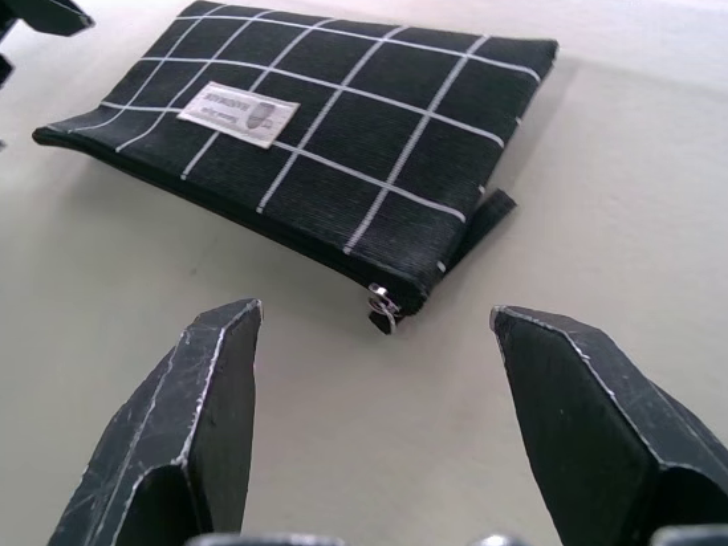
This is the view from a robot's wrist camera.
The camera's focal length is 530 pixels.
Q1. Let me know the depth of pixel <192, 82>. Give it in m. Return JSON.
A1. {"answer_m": 0.249}

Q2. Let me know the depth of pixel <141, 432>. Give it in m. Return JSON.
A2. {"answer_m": 0.060}

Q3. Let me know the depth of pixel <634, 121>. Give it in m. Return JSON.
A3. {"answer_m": 0.201}

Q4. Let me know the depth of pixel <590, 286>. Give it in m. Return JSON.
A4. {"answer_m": 0.174}

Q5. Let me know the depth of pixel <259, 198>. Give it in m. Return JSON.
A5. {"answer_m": 0.199}

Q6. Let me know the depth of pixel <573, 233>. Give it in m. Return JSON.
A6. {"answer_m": 0.185}

